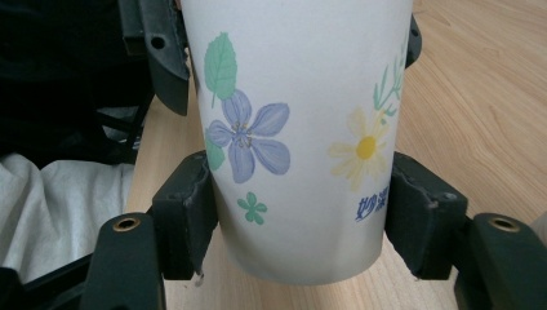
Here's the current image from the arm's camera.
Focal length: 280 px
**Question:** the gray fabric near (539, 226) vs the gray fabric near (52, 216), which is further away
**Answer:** The gray fabric near (52, 216).

